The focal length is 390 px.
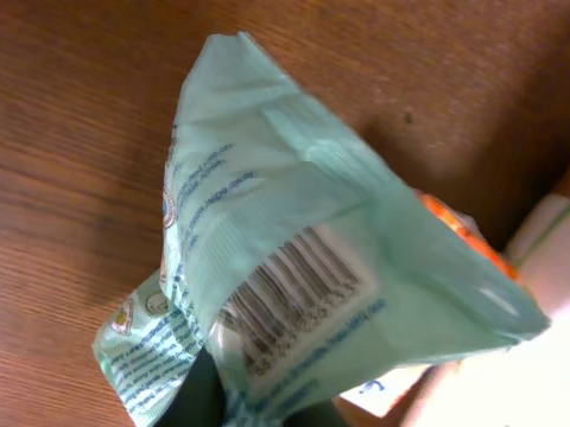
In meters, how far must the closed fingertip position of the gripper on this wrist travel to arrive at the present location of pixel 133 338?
0.039

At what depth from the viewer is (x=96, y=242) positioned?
13.6 centimetres

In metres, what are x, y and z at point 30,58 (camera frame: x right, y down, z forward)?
(-0.080, -0.048, 0.114)

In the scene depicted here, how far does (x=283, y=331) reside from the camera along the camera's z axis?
0.225ft

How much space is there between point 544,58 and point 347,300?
131 mm

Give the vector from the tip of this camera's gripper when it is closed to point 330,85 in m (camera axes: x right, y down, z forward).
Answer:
(0.023, -0.077, 0.038)

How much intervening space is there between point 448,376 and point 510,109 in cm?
10.0

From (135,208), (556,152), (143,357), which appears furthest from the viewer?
(556,152)

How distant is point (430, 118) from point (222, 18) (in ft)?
0.262

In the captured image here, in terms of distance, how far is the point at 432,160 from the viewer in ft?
0.483

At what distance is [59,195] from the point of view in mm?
128

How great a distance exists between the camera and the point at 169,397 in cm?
11.2

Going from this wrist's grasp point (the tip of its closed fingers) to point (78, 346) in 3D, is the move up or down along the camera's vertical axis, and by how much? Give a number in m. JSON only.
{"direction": "down", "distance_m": 0.020}

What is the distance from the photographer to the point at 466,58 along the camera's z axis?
0.137m

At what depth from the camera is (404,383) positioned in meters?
0.142

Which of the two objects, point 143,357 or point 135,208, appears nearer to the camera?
point 143,357

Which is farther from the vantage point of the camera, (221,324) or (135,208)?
(135,208)

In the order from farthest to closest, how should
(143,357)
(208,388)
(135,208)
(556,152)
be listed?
(556,152)
(135,208)
(143,357)
(208,388)

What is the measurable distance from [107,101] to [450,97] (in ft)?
0.388

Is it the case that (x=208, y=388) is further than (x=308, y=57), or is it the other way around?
(x=308, y=57)

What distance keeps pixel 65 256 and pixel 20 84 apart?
0.060m

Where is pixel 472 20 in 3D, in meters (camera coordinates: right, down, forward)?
(0.062, -0.065, 0.133)

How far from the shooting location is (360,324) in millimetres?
66

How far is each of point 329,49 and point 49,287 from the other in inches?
5.21

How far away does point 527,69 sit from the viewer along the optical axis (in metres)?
0.142

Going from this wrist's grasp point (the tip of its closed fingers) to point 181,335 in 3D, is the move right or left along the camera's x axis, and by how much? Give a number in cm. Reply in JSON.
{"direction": "left", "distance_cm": 2.1}

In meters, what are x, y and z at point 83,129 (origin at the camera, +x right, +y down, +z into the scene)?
(-0.067, -0.028, 0.123)
